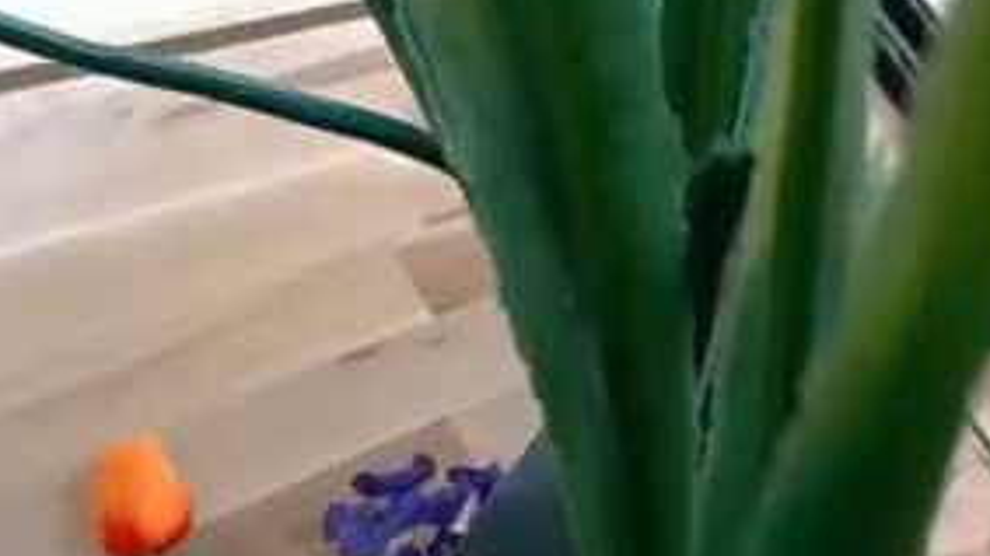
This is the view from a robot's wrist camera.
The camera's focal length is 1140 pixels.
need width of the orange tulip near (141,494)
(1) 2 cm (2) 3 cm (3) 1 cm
(2)
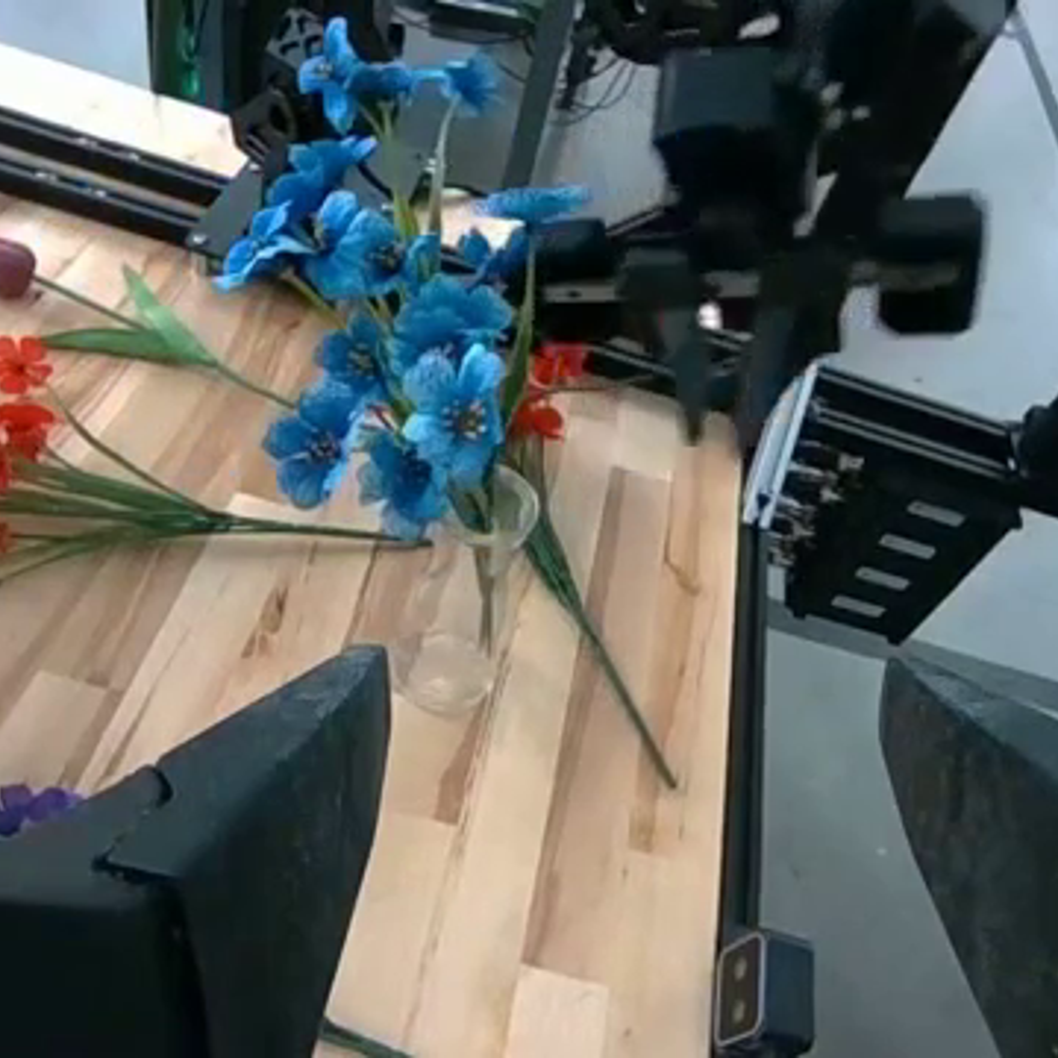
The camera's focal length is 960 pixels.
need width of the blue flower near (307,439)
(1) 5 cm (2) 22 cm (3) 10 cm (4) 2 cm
(4)
